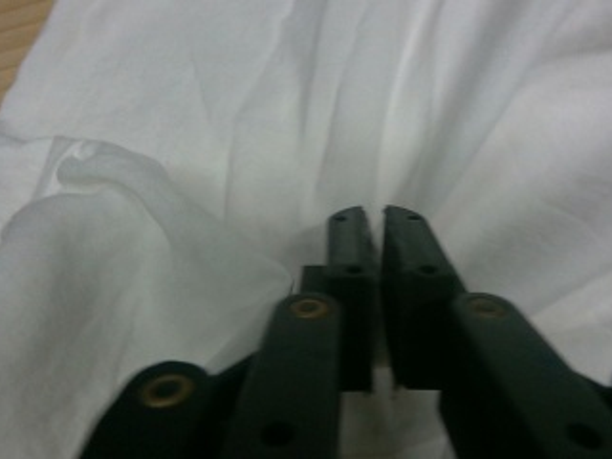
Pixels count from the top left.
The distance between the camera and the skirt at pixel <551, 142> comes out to 5.0 in.
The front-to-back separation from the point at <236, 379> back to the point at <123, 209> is 2.5 in.
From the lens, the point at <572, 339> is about 4.1 in away.
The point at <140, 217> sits 5.1 in from the camera.
